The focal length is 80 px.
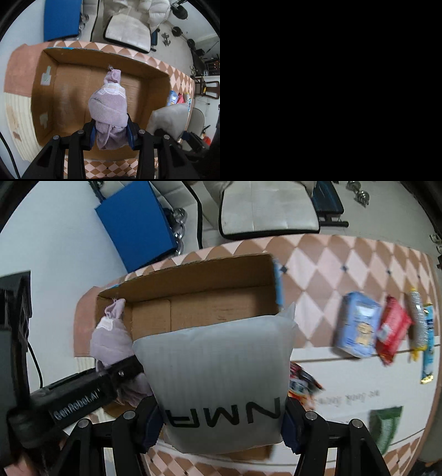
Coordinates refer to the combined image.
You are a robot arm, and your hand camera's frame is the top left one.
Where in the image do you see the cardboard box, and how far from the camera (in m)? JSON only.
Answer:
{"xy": [45, 96], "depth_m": 0.193}

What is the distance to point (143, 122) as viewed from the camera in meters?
0.281

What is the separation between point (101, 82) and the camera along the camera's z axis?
0.868 feet

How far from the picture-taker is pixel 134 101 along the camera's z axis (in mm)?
289

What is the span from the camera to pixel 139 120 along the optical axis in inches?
11.74

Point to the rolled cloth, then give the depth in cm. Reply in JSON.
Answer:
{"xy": [108, 106], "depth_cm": 8.2}

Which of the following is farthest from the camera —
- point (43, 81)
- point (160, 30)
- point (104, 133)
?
point (160, 30)

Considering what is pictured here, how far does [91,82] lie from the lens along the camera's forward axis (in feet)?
0.851

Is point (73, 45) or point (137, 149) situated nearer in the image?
point (137, 149)

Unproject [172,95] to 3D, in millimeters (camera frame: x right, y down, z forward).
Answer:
(276, 8, 300)

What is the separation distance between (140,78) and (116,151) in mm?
257

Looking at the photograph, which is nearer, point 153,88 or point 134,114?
point 153,88

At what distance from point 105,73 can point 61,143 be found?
0.771 feet

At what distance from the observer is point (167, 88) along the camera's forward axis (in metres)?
0.199

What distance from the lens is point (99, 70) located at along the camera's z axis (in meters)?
0.260

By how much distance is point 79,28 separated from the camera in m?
0.505

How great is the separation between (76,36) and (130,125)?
69.4 cm

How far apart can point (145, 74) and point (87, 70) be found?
7.13 inches

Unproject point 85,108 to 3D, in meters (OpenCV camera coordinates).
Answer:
(-0.080, 0.049, 0.262)
